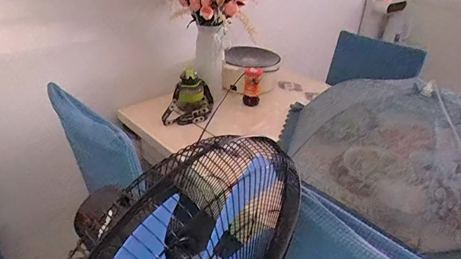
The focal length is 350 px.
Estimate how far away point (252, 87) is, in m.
1.445
